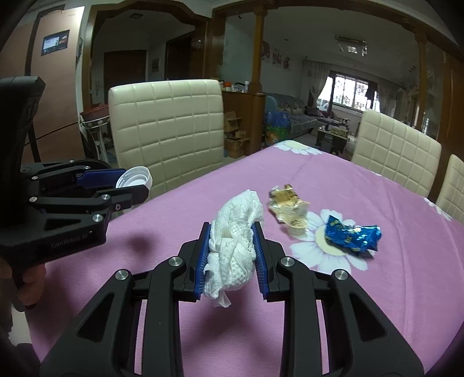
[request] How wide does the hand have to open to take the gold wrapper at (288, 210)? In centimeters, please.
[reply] Approximately 4.5 cm.
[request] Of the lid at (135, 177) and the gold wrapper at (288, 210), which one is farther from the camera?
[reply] The gold wrapper is farther.
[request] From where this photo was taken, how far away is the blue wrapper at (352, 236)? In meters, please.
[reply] It's 0.181 m away.
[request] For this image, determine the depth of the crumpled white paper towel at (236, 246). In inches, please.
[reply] Approximately 3.8 in.
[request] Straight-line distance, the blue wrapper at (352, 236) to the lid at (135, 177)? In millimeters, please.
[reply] About 263 mm, straight-line.
